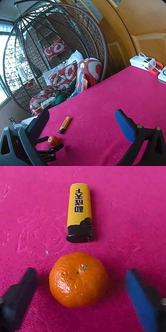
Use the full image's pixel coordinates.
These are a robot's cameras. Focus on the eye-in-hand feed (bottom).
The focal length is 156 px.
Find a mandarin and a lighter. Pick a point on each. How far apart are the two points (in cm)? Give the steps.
Mandarin: pixel (78, 279), depth ≈ 9.5 cm
Lighter: pixel (79, 212), depth ≈ 15.4 cm
Offset across the image ≈ 5.0 cm
Depth offset = 15.4 − 9.5 = 5.9 cm
Distance = √(offset across the image² + depth offset²) = √(5.0² + 5.9²) = 7.7 cm
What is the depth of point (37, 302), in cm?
11.3
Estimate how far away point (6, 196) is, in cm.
19.3
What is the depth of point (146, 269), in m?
0.13
